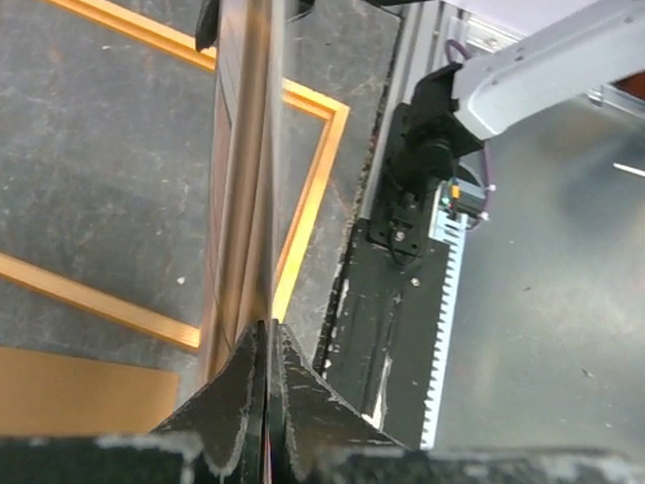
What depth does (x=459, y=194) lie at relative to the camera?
69.2 cm

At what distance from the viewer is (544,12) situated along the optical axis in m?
0.814

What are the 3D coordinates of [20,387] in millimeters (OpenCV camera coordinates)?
(-260, 125, 459)

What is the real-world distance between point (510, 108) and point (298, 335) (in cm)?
29.1

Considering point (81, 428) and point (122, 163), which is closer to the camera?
point (81, 428)

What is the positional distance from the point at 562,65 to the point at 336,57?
321 millimetres

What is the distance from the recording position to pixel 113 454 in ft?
0.106

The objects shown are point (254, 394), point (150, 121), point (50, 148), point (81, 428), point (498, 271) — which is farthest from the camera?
point (498, 271)

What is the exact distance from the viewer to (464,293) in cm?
64.9

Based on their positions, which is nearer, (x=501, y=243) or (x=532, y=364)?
(x=532, y=364)

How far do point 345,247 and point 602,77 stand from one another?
0.294 metres

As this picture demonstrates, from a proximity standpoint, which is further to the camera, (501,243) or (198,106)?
(501,243)

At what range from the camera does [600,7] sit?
45.8 centimetres

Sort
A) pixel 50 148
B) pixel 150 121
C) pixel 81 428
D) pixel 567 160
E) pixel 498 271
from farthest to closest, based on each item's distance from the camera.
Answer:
pixel 567 160
pixel 498 271
pixel 150 121
pixel 50 148
pixel 81 428

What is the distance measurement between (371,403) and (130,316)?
250mm

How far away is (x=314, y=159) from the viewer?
2.149ft

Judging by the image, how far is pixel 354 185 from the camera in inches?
26.05

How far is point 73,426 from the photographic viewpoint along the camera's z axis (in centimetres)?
46.0

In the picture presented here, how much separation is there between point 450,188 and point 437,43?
0.229m

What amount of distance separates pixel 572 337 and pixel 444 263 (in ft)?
0.576

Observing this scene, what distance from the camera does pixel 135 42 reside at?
64.2 cm

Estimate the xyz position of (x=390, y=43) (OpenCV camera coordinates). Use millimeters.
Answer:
(89, -264, 770)

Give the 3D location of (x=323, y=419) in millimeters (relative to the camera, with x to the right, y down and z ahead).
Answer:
(0, 26, 83)
